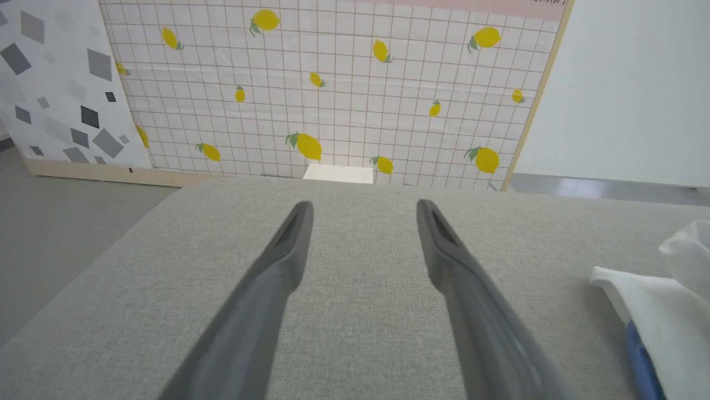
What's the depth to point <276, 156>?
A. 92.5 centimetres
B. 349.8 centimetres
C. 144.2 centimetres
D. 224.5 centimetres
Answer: A
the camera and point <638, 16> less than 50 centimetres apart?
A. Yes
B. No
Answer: B
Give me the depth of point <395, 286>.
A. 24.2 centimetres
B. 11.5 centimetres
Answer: A
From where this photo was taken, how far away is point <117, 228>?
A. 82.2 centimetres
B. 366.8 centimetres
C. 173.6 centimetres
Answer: A
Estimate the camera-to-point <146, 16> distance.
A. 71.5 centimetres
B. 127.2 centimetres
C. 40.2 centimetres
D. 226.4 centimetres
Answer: A
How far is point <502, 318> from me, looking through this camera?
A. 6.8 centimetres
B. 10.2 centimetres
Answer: A
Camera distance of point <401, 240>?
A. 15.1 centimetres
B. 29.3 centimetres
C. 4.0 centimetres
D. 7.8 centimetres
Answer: B
